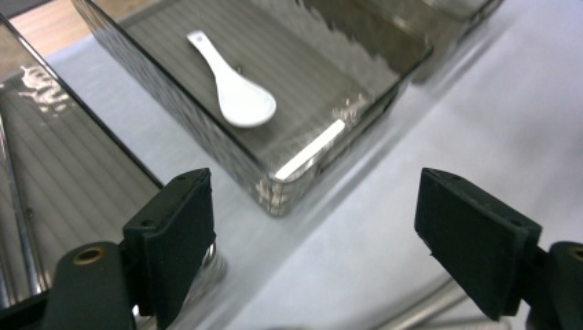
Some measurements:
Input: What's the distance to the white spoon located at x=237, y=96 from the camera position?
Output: approximately 24.6 centimeters
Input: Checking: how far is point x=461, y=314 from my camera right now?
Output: approximately 20.5 centimeters
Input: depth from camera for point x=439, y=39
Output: approximately 24.3 centimeters
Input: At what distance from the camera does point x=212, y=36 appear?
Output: approximately 29.5 centimeters
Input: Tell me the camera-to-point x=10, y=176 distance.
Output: approximately 22.0 centimeters
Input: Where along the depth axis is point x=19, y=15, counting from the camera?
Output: approximately 29.6 centimeters
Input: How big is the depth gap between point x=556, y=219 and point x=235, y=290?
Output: approximately 4.1 centimeters
